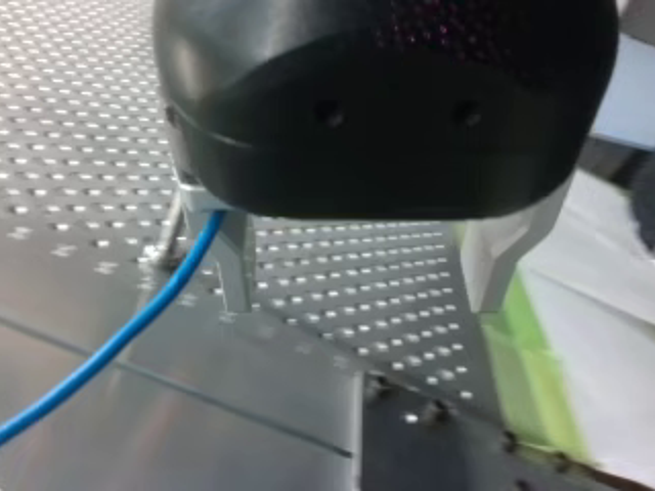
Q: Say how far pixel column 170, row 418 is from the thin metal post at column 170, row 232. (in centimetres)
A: 10.0 centimetres
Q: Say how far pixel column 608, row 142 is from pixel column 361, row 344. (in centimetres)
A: 78.4 centimetres
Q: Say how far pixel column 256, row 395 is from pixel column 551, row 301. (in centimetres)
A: 29.2 centimetres
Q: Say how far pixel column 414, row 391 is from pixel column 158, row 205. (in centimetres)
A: 17.3 centimetres
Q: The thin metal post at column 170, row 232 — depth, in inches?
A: 11.9 inches
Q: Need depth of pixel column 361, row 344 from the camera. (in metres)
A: 0.325 metres
